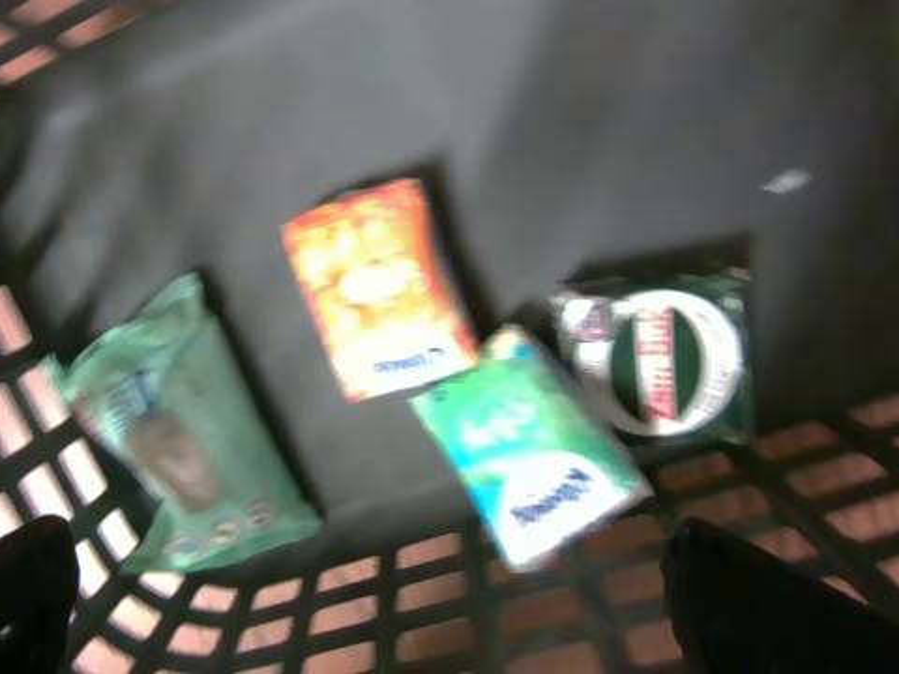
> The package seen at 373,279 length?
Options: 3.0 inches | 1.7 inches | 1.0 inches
3.0 inches
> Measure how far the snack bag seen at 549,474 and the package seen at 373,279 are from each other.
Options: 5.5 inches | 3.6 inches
3.6 inches
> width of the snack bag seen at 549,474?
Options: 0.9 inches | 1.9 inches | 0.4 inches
1.9 inches
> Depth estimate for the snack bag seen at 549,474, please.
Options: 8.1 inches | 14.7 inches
8.1 inches
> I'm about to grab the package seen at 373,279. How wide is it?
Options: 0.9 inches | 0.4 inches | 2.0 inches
2.0 inches
